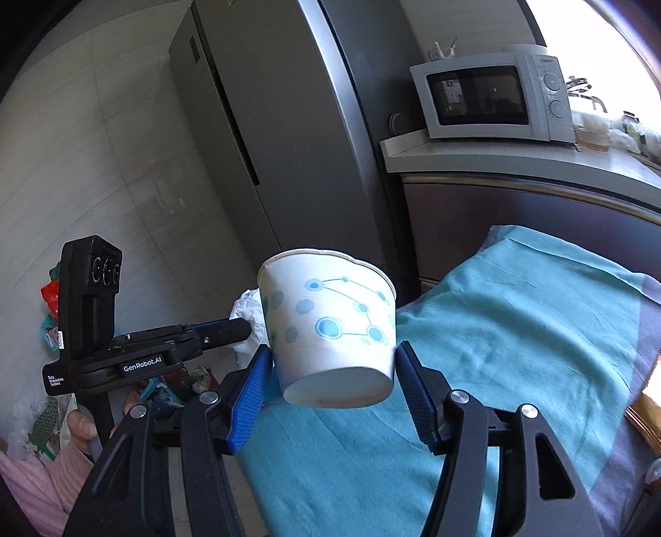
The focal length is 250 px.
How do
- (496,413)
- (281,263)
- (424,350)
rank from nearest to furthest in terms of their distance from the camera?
(496,413) → (281,263) → (424,350)

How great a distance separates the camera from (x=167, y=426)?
0.063 m

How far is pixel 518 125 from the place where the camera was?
417 mm

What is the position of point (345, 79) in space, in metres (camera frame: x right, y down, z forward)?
(0.031, -0.493, 0.456)

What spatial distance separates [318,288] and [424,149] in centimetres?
63.2

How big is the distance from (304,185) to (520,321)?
67.7 cm

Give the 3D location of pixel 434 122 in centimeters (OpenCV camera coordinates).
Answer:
(30.3, -48.8, 59.4)

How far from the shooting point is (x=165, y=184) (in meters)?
1.001

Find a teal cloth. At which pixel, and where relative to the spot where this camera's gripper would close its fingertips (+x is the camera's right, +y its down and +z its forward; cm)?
(517,331), offset (16.6, 0.4, 5.4)

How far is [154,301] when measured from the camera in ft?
3.589

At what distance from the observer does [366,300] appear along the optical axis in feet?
0.391

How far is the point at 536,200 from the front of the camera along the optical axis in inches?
14.62

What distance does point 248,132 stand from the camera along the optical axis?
72.5 cm

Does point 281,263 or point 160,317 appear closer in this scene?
point 281,263

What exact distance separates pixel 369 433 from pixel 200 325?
0.152 m

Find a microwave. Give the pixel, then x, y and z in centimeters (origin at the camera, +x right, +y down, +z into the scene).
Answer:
(488, 97), at (41.2, -50.0, 43.4)

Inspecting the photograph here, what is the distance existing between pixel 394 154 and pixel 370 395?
0.625 metres

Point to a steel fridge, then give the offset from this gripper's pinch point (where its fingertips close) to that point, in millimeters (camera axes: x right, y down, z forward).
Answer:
(289, 136), offset (-122, -461, 495)

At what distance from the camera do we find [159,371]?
0.123 m

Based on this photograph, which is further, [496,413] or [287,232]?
[287,232]
